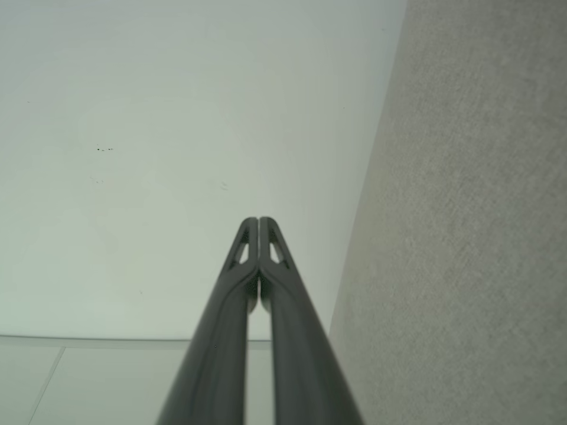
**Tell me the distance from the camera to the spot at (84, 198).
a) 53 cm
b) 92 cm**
a) 53 cm

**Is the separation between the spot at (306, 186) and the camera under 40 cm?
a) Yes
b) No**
b) No

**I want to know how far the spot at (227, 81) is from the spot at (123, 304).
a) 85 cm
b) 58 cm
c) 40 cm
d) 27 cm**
b) 58 cm

